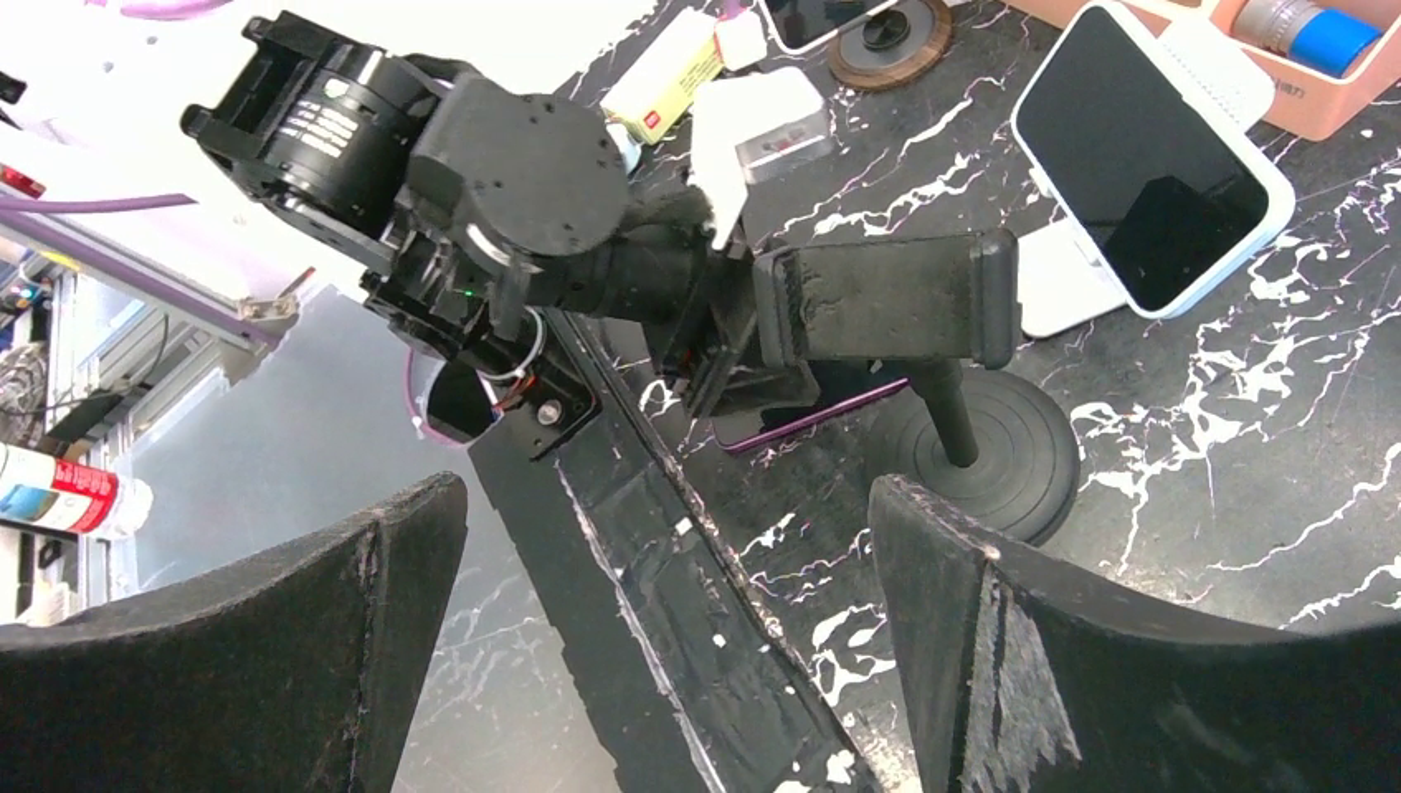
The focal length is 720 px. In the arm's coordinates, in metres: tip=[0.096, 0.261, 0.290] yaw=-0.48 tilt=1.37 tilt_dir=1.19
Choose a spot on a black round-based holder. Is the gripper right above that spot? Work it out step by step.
Black round-based holder: pixel (970, 433)
Spot straight below the gripper: (916, 656)
Error right in the image ≈ 0.049 m
Error up in the image ≈ 0.093 m
Image right, in the arm's axes = (cos(yaw), sin(yaw)) = (cos(-0.48), sin(-0.48)) = (0.887, -0.462)
Image up, in the arm's axes = (-sin(yaw), cos(yaw)) = (0.462, 0.887)
Move = error right · image right + error up · image up = 0.049 · (0.887, -0.462) + 0.093 · (0.462, 0.887) = (0.086, 0.060) m
New position = tip + move = (0.096, 0.261) + (0.086, 0.060) = (0.182, 0.321) m
Length of the move = √(0.086² + 0.060²) = 0.105 m
Lined up (within 0.02 m)? 0.105 ≥ 0.02, so no
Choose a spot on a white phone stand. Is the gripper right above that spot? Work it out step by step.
White phone stand: pixel (1068, 284)
Spot straight below the gripper: (916, 656)
Error right in the image ≈ 0.115 m
Error up in the image ≈ 0.192 m
Image right, in the arm's axes = (cos(yaw), sin(yaw)) = (cos(-0.48), sin(-0.48)) = (0.887, -0.462)
Image up, in the arm's axes = (-sin(yaw), cos(yaw)) = (0.462, 0.887)
Move = error right · image right + error up · image up = 0.115 · (0.887, -0.462) + 0.192 · (0.462, 0.887) = (0.191, 0.117) m
New position = tip + move = (0.096, 0.261) + (0.191, 0.117) = (0.287, 0.378) m
Length of the move = √(0.191² + 0.117²) = 0.224 m
Lined up (within 0.02 m)? 0.224 ≥ 0.02, so no
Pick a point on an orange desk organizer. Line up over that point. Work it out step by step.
Orange desk organizer: pixel (1320, 99)
Spot straight below the gripper: (916, 656)
Error right in the image ≈ 0.249 m
Error up in the image ≈ 0.252 m
Image right, in the arm's axes = (cos(yaw), sin(yaw)) = (cos(-0.48), sin(-0.48)) = (0.887, -0.462)
Image up, in the arm's axes = (-sin(yaw), cos(yaw)) = (0.462, 0.887)
Move = error right · image right + error up · image up = 0.249 · (0.887, -0.462) + 0.252 · (0.462, 0.887) = (0.337, 0.108) m
New position = tip + move = (0.096, 0.261) + (0.337, 0.108) = (0.433, 0.369) m
Length of the move = √(0.337² + 0.108²) = 0.354 m
Lined up to begin with (within 0.02 m)? 0.354 ≥ 0.02, so no
